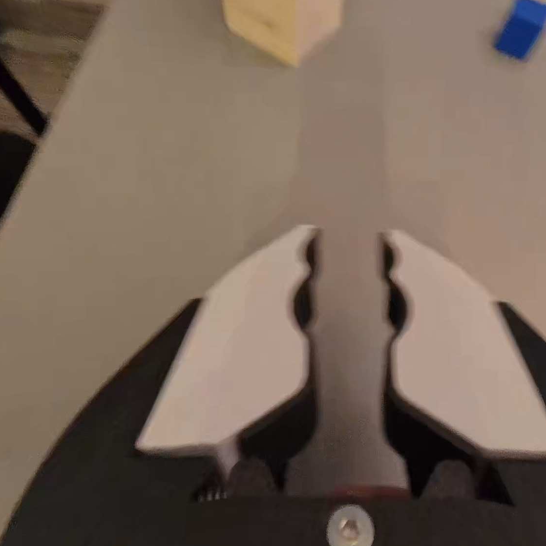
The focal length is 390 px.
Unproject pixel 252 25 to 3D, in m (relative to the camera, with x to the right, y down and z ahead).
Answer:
(-0.009, -0.147, 0.231)

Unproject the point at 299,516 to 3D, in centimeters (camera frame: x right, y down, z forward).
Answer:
(0.4, 3.2, 5.3)

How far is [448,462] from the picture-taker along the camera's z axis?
5.8cm

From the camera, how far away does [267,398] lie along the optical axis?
0.07 m

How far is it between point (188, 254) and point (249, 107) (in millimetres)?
94

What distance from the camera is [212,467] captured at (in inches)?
2.64

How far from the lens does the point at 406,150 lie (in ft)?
0.68

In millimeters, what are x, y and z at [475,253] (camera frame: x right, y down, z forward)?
(104, -11, 182)

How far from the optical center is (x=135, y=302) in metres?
0.18

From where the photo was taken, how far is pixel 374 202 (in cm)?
19.6

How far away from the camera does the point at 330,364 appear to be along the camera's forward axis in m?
0.17

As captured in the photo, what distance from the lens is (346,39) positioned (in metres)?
0.24

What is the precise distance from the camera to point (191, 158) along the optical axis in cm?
21.0
